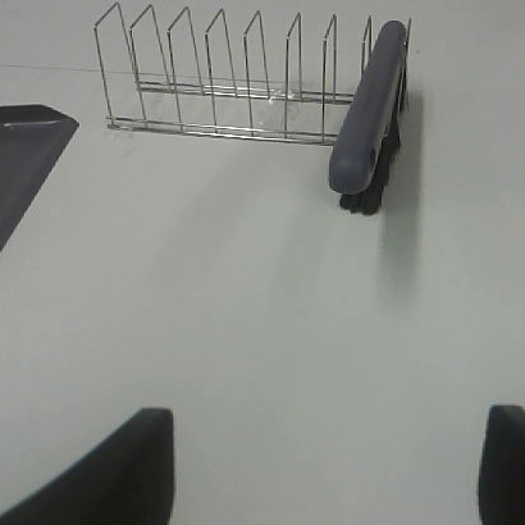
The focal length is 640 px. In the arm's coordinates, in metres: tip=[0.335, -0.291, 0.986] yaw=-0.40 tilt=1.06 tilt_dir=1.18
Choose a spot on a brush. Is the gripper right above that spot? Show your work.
Brush: pixel (370, 104)
Where the gripper would land: below the picture
Error right in the picture ≈ 0.040 m
Error up in the picture ≈ 0.365 m
Picture right, in the arm's axes = (cos(yaw), sin(yaw)) = (cos(-0.40), sin(-0.40)) = (0.921, -0.389)
Picture up, in the arm's axes = (-sin(yaw), cos(yaw)) = (0.389, 0.921)
Move = error right × picture right + error up × picture up = 0.040 × (0.921, -0.389) + 0.365 × (0.389, 0.921) = (0.179, 0.321) m
New position = tip + move = (0.335, -0.291) + (0.179, 0.321) = (0.514, 0.030) m
Distance to move = √(0.179² + 0.321²) = 0.368 m
Lined up (within 0.02 m)? 0.368 ≥ 0.02, so no
